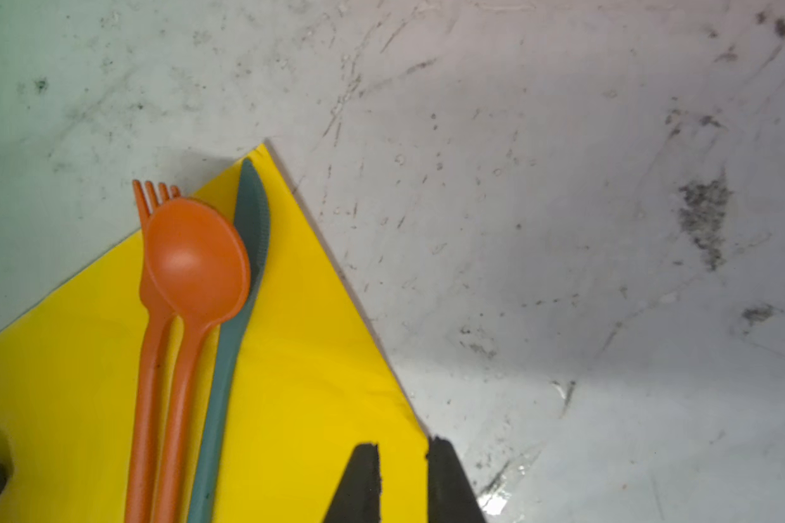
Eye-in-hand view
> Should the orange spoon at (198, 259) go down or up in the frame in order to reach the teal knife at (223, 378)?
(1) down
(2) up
(1)
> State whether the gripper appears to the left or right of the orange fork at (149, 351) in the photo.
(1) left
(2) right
(2)
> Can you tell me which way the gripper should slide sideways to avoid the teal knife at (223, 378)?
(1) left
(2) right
(2)
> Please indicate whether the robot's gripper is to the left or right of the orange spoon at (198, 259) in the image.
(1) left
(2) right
(2)
